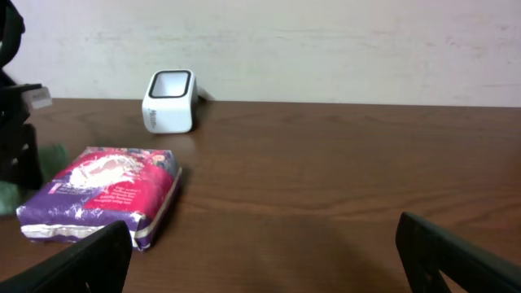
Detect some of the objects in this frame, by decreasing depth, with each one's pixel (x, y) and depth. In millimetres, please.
- white square device: [170, 100], 466 mm
- pink and purple package: [102, 186], 279 mm

